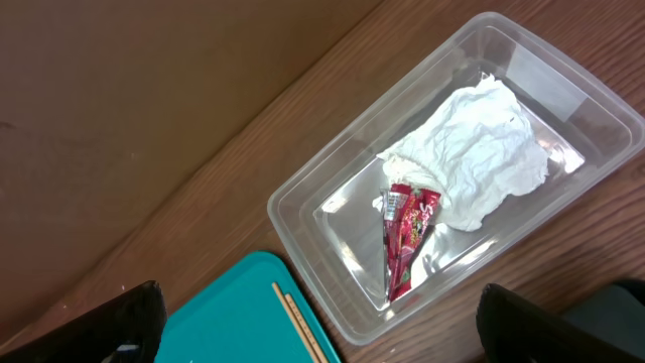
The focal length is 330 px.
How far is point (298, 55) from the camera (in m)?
0.489
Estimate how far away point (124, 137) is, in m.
0.435
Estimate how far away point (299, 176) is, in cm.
36.9
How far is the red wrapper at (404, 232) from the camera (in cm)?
37.8
